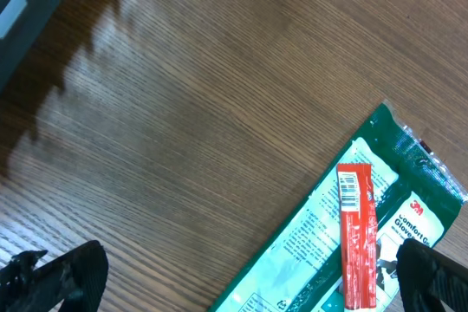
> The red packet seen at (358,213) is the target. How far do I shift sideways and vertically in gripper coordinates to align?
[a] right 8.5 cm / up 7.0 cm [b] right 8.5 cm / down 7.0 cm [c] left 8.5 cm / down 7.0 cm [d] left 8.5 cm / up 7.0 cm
b
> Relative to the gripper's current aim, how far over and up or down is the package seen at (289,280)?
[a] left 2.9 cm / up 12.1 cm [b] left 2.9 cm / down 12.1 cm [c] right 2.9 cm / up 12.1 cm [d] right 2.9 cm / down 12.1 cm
d
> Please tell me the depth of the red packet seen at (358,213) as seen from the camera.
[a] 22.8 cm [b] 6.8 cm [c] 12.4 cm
a
